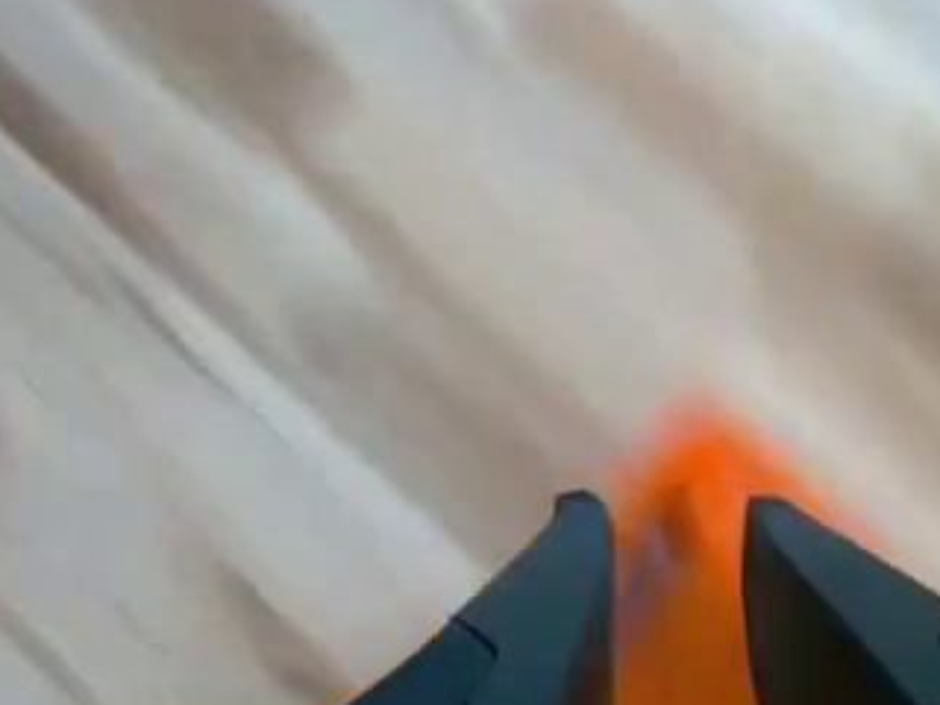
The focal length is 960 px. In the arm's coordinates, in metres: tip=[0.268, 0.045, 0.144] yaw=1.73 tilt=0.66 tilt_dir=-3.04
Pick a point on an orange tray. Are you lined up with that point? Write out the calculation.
Orange tray: pixel (680, 612)
Going straight down, the gripper lands at: (615, 612)
Error right in the image ≈ 0.017 m
Error up in the image ≈ 0.000 m
Image right, in the arm's axes = (cos(yaw), sin(yaw)) = (cos(1.73), sin(1.73)) = (-0.159, 0.987)
Image up, in the arm's axes = (-sin(yaw), cos(yaw)) = (-0.987, -0.159)
Move = error right · image right + error up · image up = 0.017 · (-0.159, 0.987) + 0.000 · (-0.987, -0.159) = (-0.003, 0.017) m
New position = tip + move = (0.268, 0.045) + (-0.003, 0.017) = (0.265, 0.062) m
Distance to move = √((-0.003)² + 0.017²) = 0.017 m
Lined up (within 0.02 m)? 0.017 < 0.02, so yes
